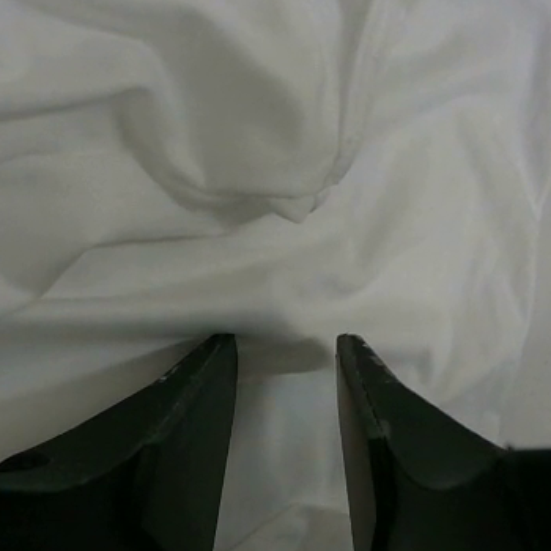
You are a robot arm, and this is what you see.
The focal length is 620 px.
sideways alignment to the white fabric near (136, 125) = Left by 30 millimeters
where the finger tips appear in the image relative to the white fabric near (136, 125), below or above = Below
